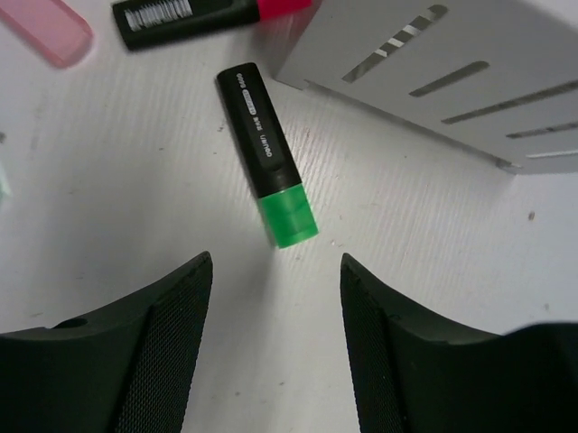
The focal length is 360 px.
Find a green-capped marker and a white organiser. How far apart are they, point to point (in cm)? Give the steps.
Green-capped marker: pixel (264, 146), depth ~ 19.7 cm
White organiser: pixel (482, 72), depth ~ 13.6 cm
Offset in the image plane ~ 9.0 cm
Depth offset = 19.7 - 13.6 = 6.1 cm
Straight-line distance = sqrt(offset in the image plane**2 + depth offset**2) = sqrt(9.0**2 + 6.1**2) = 10.9 cm
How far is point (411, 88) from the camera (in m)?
0.166
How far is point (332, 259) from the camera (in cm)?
22.8
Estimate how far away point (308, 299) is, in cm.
22.6
